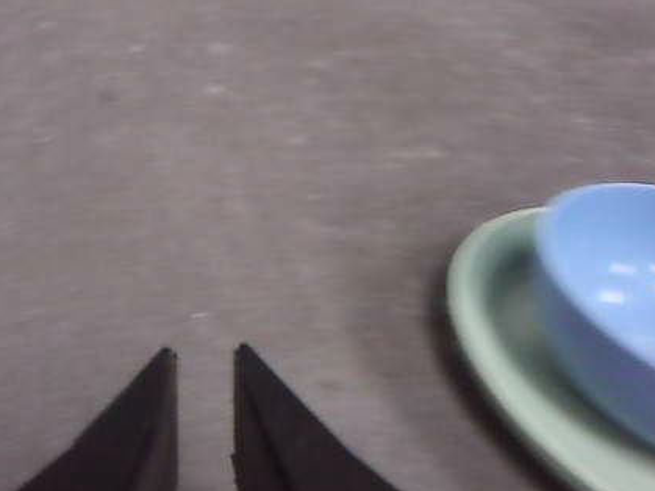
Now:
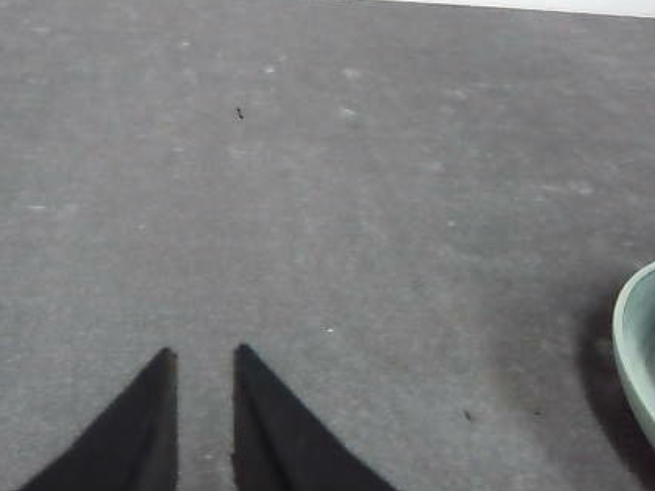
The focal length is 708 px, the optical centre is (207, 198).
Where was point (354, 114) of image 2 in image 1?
[220, 92]
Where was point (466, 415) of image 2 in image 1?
[327, 385]
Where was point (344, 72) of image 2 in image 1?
[210, 47]
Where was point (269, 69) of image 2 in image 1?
[135, 48]
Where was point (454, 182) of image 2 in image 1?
[315, 154]
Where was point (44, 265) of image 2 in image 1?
out of view
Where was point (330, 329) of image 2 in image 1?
[199, 313]
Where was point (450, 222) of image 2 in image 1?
[312, 196]
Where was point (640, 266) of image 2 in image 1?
[481, 226]
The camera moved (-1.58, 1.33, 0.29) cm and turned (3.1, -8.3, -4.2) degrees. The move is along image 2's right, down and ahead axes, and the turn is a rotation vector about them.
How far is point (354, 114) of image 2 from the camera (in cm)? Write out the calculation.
Same point in image 1: (220, 92)
Lens distortion: small
Without the rotation = (220, 92) rotated by (-3.1, 8.3, 4.2) degrees = (330, 135)
Parallax in x = 330 - 354 = -24 px
Pixels from centre = 330 - 207 = 123 px
Depth = (focal length * move right - pixels from centre * move ahead) / parallax = (708 * (-1.58) - 123 * 0.29) / (-24) = (-1118.64 - 35.67) / (-24) = -1154.31 / (-24) = 48.1 cm
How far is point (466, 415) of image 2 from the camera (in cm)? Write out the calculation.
Same point in image 1: (327, 385)
Lens distortion: small
Without the rotation = (327, 385) rotated by (-3.1, 8.3, 4.2) degrees = (422, 447)
Parallax in x = 422 - 466 = -44 px
Pixels from centre = 422 - 207 = 215 px
Depth = (focal length * move right - pixels from centre * move ahead) / parallax = (708 * (-1.58) - 215 * 0.29) / (-44) = (-1118.64 - 62.35) / (-44) = -1180.99 / (-44) = 26.8 cm
